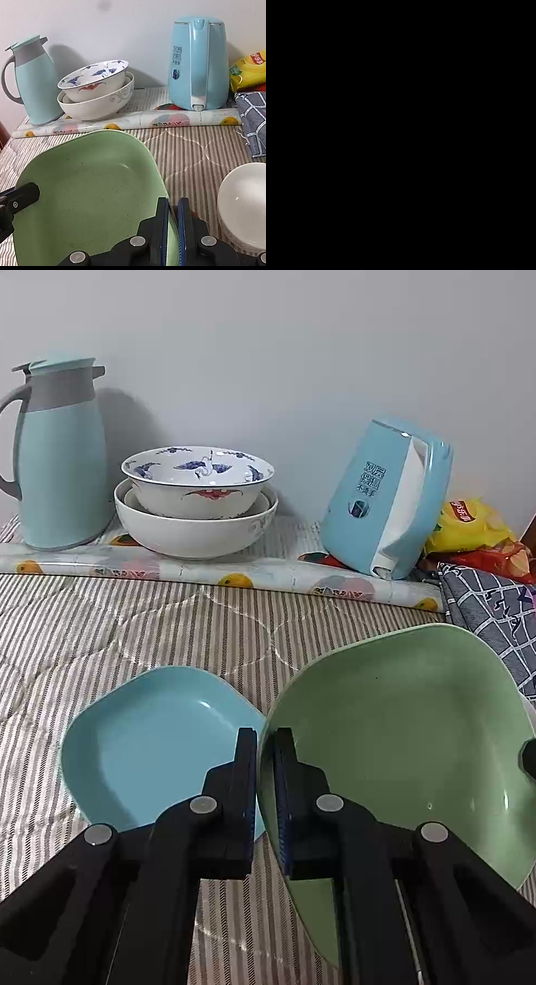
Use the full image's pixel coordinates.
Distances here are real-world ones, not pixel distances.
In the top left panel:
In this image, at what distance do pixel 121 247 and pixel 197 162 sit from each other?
10.67 inches

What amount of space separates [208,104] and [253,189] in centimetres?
21.8

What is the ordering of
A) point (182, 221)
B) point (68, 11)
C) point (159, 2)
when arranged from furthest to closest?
point (68, 11), point (159, 2), point (182, 221)

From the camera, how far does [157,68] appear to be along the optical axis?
52.2 cm

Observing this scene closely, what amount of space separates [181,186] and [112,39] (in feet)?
1.37

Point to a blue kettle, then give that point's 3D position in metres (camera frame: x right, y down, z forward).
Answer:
[197,63], at (0.101, -0.119, 0.295)

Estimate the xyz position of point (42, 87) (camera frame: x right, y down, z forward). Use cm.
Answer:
(-24.3, -12.4, 46.4)

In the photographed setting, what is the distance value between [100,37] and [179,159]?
15.46 inches

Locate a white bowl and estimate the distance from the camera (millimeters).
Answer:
(261,203), 209 millimeters

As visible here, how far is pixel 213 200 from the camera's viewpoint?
0.25m

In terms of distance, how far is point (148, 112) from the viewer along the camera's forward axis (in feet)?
1.38

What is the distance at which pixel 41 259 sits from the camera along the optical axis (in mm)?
131

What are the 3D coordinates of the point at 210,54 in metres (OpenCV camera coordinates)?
(0.141, -0.156, 0.331)

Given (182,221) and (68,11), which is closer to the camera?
(182,221)

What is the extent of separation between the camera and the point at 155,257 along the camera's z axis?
0.214ft

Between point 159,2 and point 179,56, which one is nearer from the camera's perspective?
point 179,56

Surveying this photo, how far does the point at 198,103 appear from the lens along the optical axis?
38.3cm

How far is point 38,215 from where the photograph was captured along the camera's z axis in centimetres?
15.6

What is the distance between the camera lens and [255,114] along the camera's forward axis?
287mm
